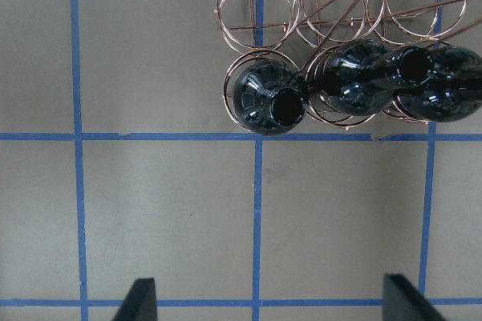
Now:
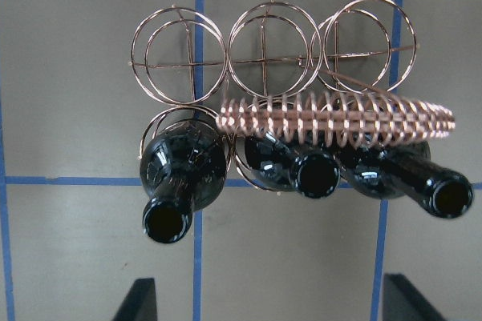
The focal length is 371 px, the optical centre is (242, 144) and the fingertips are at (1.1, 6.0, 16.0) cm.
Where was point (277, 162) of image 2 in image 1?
[360, 81]
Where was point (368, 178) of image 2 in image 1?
[435, 101]
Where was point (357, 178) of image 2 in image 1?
[425, 103]
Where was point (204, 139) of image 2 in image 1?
[290, 68]
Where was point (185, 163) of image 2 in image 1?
[279, 83]
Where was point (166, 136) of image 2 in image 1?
[251, 69]
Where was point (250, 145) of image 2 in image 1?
[330, 74]
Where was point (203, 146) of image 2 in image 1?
[290, 73]
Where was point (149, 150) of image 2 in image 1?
[239, 83]
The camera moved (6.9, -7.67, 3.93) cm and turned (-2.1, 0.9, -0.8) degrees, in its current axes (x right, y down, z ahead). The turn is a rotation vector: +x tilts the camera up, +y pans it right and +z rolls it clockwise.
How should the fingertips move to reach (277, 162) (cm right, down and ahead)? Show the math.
Match in image 1: (360, 81)
Lens distortion: small
Corrected for the turn = (360, 81) rotated by (2.1, -0.9, 0.8) degrees = (355, 69)
Disparity in y = 69 - 162 = -93 px
Pixels from centre = 69 - 144 = -75 px
Depth = (focal length * move down - pixels from centre * move ahead) / disparity = (371 * (-7.67) - (-75) * 3.93) / (-93) = (-2845.57 - (-294.75)) / (-93) = -2550.82 / (-93) = 27.4 cm
Right of the camera = (x - centre x) * depth / focal length = (277 - 242) * 27.4 / 371 = 2.6 cm
Down from the camera = (y - centre y) * depth / focal length = (162 - 144) * 27.4 / 371 = 1.3 cm
From the fingertips = (right, down, depth) - fingertips = (2.6, 1.3, 27.4) - (1.1, 6.0, 16.0) = (1.5, -4.7, 11.4) cm
Between the fingers? no
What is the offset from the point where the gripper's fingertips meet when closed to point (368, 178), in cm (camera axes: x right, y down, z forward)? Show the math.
Match in image 1: (435, 101)
Lens distortion: small
Corrected for the turn = (435, 101) rotated by (2.1, -0.9, 0.8) degrees = (429, 90)
Disparity in y = 90 - 178 = -88 px
Pixels from centre = 90 - 144 = -54 px
Depth = (focal length * move down - pixels from centre * move ahead) / disparity = (371 * (-7.67) - (-54) * 3.93) / (-88) = (-2845.57 - (-212.22)) / (-88) = -2633.35 / (-88) = 29.9 cm
Right of the camera = (x - centre x) * depth / focal length = (368 - 242) * 29.9 / 371 = 10.2 cm
Down from the camera = (y - centre y) * depth / focal length = (178 - 144) * 29.9 / 371 = 2.7 cm
From the fingertips = (right, down, depth) - fingertips = (10.2, 2.7, 29.9) - (1.1, 6.0, 16.0) = (9.1, -3.3, 13.9) cm
Between the fingers? no
